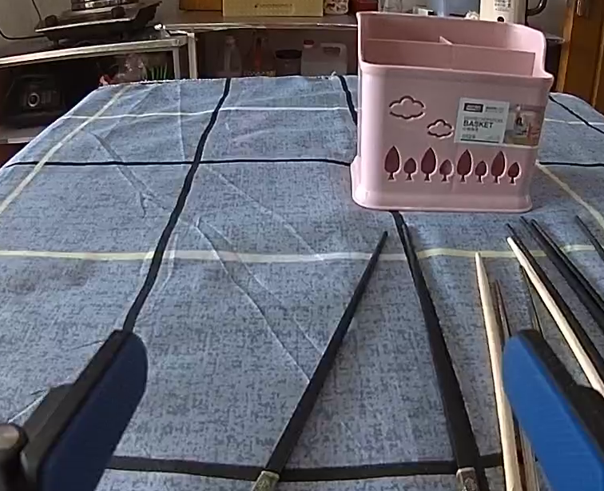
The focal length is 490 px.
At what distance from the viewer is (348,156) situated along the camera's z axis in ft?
1.495

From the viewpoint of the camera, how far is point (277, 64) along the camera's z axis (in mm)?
1593

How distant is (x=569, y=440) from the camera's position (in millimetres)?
74

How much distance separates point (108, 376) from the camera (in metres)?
0.090

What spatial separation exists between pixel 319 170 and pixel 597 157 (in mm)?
304

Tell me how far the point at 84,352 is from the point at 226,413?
0.281 feet

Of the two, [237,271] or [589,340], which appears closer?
[589,340]

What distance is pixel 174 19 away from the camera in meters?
1.323

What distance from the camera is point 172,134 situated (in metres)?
0.500

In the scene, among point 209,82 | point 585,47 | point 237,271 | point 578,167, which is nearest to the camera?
point 237,271

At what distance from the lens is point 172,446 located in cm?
18.8

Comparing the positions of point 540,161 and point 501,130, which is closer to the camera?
point 501,130

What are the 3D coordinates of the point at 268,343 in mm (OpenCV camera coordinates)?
(-17, 50, 247)

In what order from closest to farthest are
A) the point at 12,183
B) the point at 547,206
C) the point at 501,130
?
the point at 501,130 → the point at 547,206 → the point at 12,183

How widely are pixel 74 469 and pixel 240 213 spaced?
0.956 feet

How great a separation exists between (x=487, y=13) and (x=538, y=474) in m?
1.391

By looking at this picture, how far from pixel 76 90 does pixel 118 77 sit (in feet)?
0.567

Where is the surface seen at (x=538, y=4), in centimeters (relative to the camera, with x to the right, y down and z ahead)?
(70.1, -70.1, 120.4)

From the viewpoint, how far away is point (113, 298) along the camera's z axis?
27.2 centimetres

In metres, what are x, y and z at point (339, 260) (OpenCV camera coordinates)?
(0.023, 0.009, 0.308)

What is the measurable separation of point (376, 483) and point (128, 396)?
0.118 meters

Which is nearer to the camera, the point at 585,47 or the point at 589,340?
the point at 589,340

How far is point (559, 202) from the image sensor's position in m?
0.369
